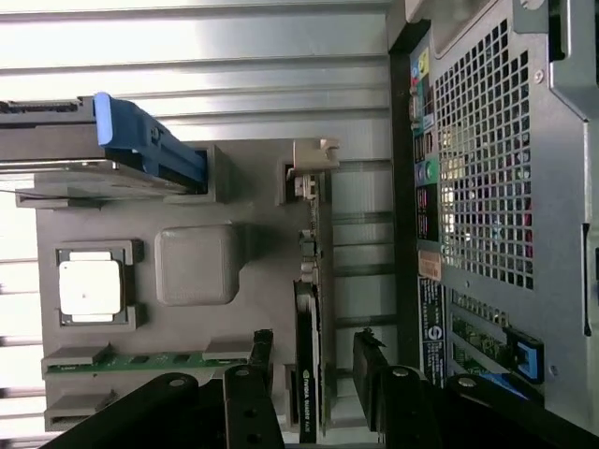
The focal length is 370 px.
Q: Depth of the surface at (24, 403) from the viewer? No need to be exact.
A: 281 millimetres
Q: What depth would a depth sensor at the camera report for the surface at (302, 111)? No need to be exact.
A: 278 millimetres
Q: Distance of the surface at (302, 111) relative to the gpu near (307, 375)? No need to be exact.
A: 186 millimetres
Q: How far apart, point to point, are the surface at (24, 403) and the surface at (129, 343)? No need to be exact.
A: 99 millimetres
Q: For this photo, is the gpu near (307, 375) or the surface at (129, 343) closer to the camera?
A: The gpu near (307, 375)
